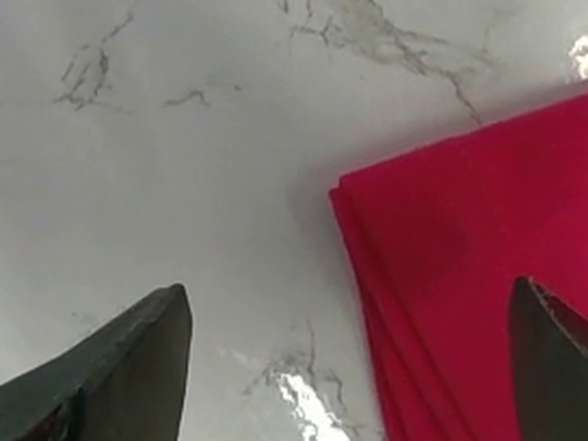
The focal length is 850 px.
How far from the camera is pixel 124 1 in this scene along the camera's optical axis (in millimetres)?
156

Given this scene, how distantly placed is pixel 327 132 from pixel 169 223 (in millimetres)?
36

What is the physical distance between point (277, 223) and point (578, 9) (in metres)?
0.07

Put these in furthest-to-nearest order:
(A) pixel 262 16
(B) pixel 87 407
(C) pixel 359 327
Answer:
(C) pixel 359 327 > (A) pixel 262 16 > (B) pixel 87 407

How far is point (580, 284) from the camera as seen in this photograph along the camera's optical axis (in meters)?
0.18

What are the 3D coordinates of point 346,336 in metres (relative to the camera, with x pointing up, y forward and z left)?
(-0.024, 0.181, -0.011)

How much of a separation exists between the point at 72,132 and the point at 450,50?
2.92 inches

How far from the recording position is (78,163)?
0.17 metres

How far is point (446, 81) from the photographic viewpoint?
6.49 inches

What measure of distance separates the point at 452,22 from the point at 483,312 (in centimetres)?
6.2

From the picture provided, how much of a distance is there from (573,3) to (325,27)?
49 millimetres

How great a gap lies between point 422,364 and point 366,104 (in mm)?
58

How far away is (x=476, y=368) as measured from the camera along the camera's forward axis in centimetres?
18.4

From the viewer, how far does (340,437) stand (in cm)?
18.8

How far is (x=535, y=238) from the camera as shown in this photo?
0.17 meters

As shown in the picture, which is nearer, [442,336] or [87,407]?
[87,407]

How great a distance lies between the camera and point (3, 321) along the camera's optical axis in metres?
0.17

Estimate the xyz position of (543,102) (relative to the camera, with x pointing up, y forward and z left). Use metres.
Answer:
(0.024, 0.167, -0.050)

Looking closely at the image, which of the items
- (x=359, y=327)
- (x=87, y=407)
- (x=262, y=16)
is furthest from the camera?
(x=359, y=327)

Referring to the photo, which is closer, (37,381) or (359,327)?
(37,381)

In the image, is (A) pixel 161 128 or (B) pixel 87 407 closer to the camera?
(B) pixel 87 407

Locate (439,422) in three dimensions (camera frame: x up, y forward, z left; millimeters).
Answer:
(-45, 188, -33)

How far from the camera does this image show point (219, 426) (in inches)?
7.30
